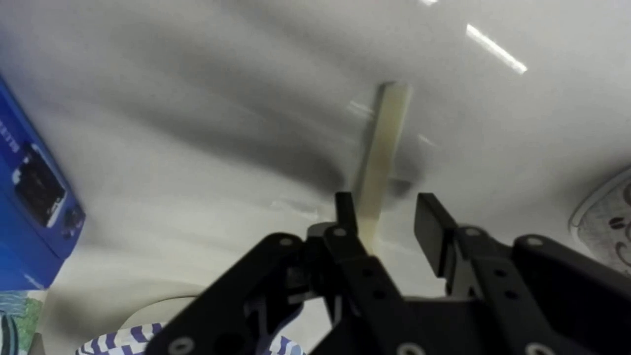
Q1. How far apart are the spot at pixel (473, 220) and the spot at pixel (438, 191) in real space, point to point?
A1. Around 3.7 centimeters.

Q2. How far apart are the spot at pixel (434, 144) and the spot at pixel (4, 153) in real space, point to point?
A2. Around 16.0 centimeters.

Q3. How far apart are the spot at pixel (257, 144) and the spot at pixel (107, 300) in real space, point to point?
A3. Around 17.5 centimeters.

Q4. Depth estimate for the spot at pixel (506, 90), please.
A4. Maybe 13.9 centimeters.

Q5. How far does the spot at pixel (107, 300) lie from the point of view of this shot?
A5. The spot at pixel (107, 300) sits about 24.2 centimeters away.

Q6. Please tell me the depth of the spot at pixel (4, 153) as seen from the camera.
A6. I'd estimate 12.1 centimeters.

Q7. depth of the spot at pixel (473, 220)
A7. That's 20.0 centimeters.

